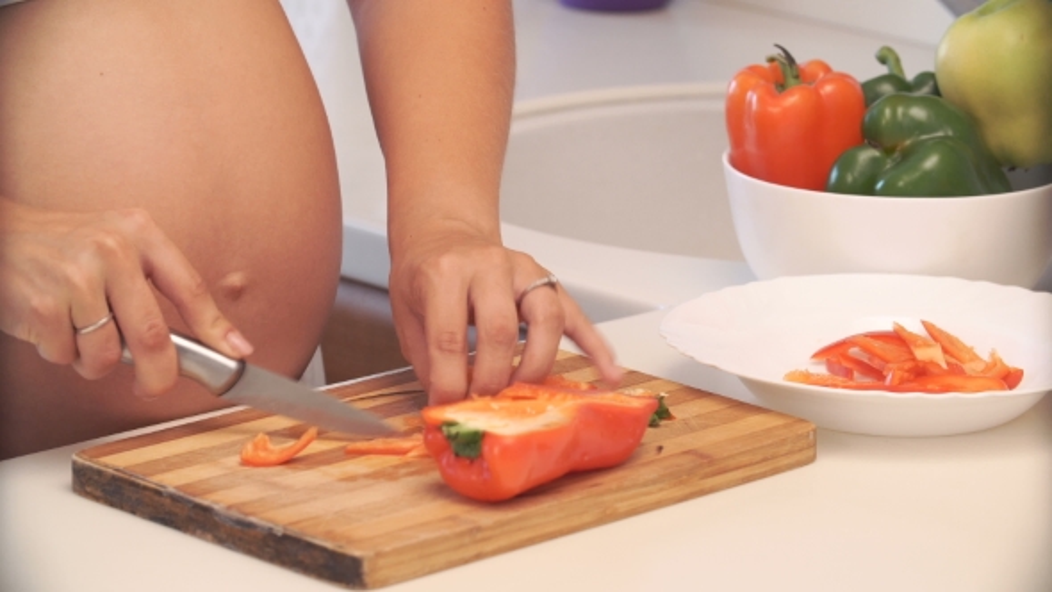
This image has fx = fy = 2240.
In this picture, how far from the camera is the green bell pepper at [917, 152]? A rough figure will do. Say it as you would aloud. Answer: One hundred nineteen centimetres.
